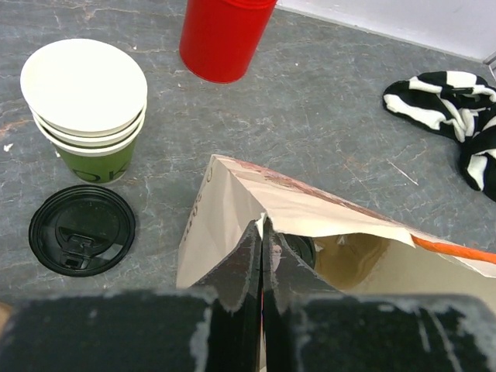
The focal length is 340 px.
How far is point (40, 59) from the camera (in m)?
0.255
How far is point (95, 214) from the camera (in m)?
0.348
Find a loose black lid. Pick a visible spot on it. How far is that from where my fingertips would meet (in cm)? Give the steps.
Where the fingertips would meet: pixel (262, 229), depth ~ 14.9 cm
Loose black lid: pixel (82, 229), depth ~ 33.8 cm
Forward = object depth - fingertip depth = 33.8 - 14.9 = 18.9 cm
Right of the fingertips ~ -18.5 cm
Down from the fingertips ~ 2.5 cm
Distance = sqrt(forward**2 + right**2 + down**2) = sqrt(18.9**2 + (-18.5)**2 + 2.5**2) = 26.6 cm
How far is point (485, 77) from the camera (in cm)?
78.9
